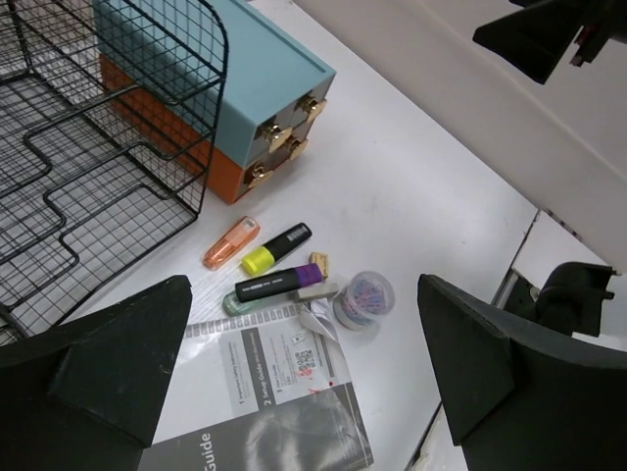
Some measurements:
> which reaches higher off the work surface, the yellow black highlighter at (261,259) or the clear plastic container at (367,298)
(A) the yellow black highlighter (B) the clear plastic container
(B)
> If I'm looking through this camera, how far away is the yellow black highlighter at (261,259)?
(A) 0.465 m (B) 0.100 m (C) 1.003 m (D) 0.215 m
(A)
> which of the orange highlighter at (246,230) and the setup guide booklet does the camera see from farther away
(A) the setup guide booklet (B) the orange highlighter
(B)
